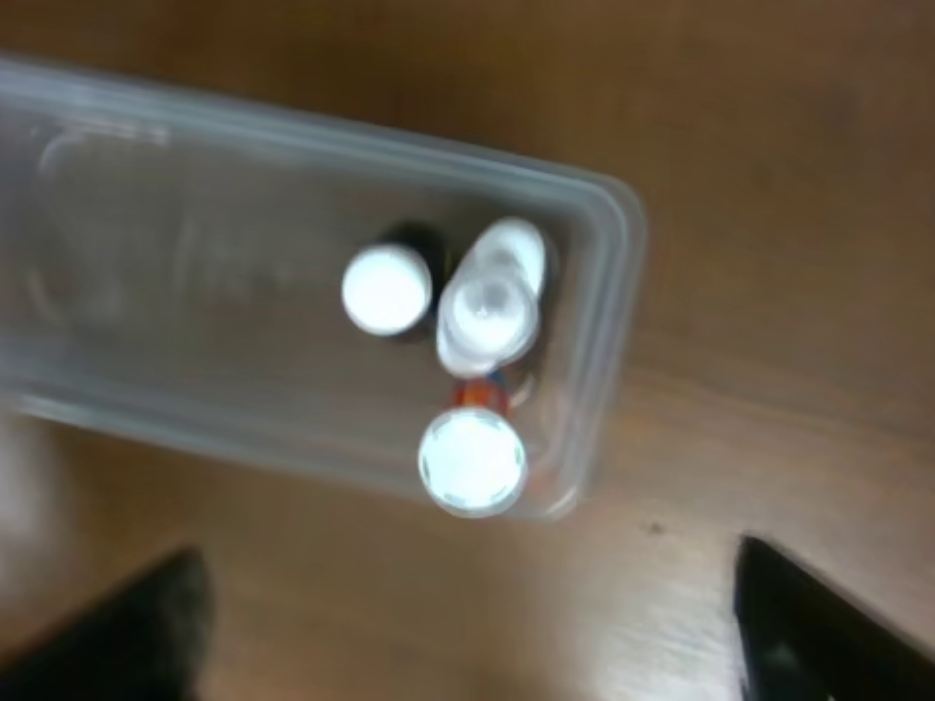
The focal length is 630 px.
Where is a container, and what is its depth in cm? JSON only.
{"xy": [98, 230], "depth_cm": 34.4}
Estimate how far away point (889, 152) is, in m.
0.309
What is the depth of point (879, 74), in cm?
30.4
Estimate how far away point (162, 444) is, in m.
0.361
